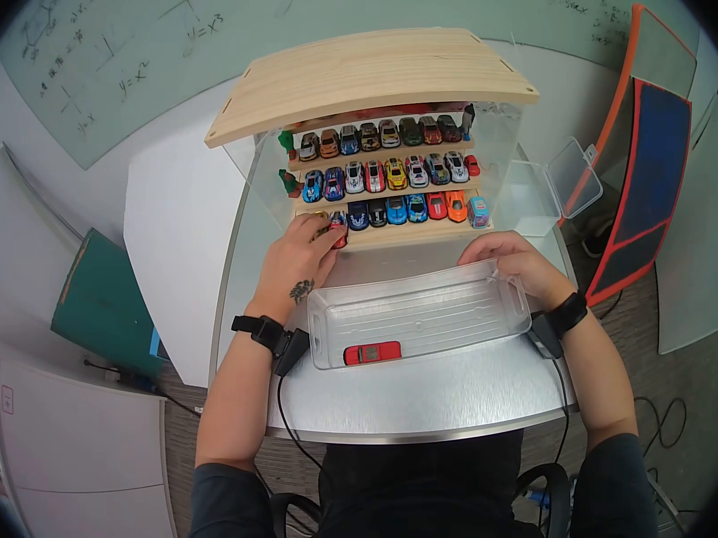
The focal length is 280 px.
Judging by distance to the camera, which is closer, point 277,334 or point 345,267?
point 277,334

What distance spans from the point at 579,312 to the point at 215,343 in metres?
0.54

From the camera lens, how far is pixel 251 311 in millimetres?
335

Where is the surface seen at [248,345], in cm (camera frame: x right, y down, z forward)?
(-14.1, 9.8, 32.5)

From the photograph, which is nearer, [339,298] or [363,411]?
[363,411]

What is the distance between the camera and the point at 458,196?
40.0 centimetres

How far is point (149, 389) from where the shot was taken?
1056 mm

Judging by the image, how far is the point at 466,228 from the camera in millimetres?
401

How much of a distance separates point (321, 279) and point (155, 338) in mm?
1077

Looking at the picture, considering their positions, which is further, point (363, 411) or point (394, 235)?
point (394, 235)

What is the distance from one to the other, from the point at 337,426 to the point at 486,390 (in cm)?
20.1

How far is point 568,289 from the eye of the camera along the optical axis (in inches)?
10.79

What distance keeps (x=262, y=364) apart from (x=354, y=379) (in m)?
0.12

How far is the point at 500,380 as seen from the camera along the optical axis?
12.20 inches

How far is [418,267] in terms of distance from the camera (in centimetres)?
40.6

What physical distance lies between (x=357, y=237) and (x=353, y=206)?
0.05 meters

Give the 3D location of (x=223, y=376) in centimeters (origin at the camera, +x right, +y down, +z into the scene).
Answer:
(-17.3, 13.8, 30.5)

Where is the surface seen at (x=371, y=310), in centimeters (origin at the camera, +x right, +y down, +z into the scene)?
(1.8, 5.9, 38.3)

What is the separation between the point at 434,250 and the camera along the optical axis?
408 millimetres

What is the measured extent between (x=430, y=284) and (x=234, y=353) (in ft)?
0.93

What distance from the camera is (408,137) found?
371mm
